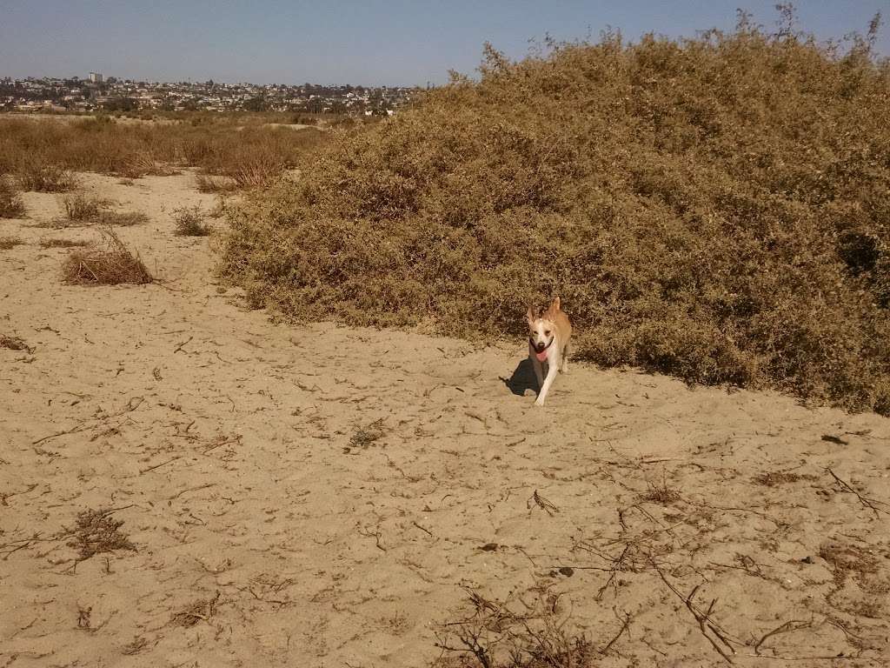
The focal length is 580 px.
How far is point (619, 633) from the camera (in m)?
2.668
